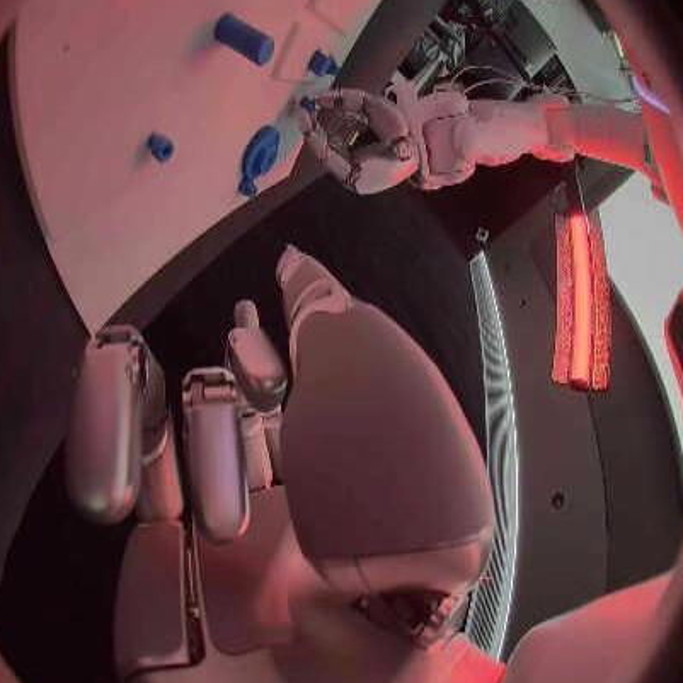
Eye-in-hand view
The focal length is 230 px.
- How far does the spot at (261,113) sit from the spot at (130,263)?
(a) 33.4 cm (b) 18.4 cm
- b
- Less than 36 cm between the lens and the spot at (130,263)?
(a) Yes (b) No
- a
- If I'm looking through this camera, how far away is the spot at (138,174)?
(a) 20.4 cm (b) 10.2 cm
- b
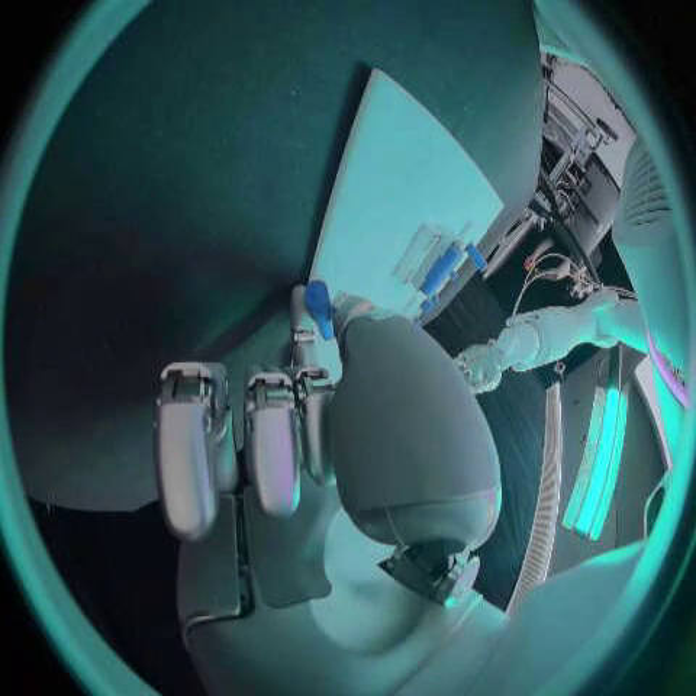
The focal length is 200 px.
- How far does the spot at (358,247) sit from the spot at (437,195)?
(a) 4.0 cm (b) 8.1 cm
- b
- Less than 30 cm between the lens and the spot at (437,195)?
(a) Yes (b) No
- a
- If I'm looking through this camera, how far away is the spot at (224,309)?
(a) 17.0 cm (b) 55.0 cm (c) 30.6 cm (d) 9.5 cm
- d
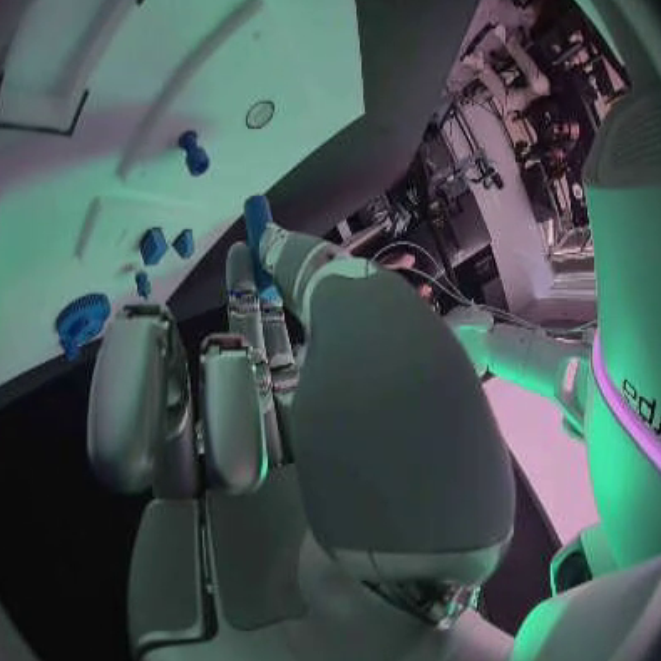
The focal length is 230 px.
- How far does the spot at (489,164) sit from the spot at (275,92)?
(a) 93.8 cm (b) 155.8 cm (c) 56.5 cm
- b
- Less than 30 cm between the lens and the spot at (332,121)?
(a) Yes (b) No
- a
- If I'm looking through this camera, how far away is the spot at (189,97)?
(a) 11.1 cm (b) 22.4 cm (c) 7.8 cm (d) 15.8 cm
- c
